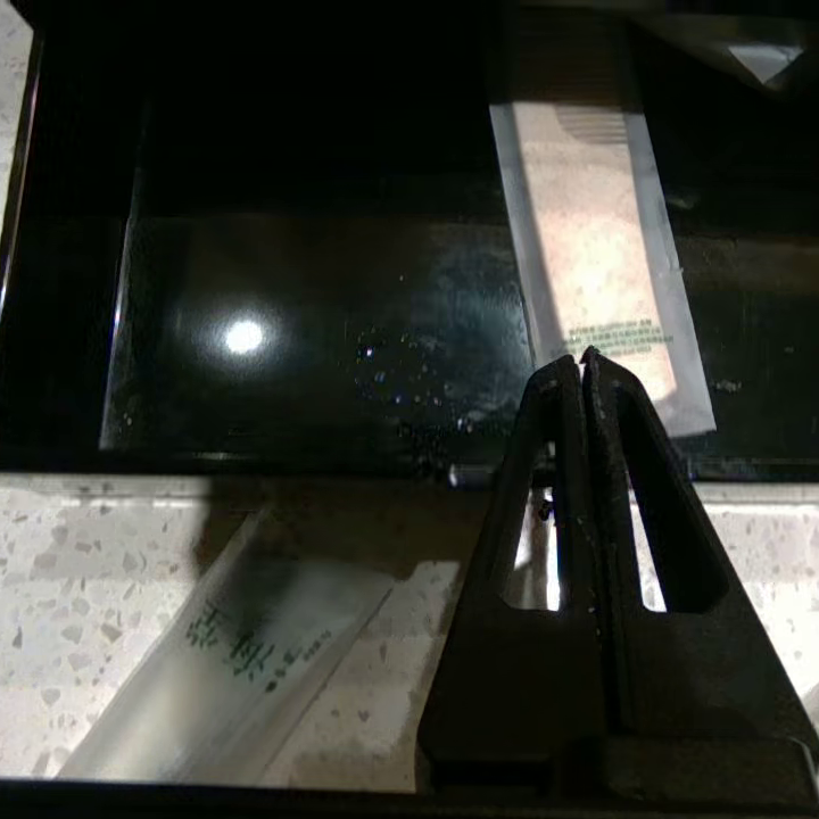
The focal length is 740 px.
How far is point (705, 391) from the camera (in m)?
0.170
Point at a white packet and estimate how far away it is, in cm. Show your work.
Position in the image: (198, 720)
Edge pixels: (164, 633), (294, 727)
Apparent size = √((294 - 164)² + (727 - 633)²) = 160 px
Real size ≈ 3.5 cm
Distance from the camera = focal length × real size / apparent size = 740 × 3.5 / 160 = 16.2 cm
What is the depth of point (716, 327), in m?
0.177
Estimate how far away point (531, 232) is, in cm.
17.6
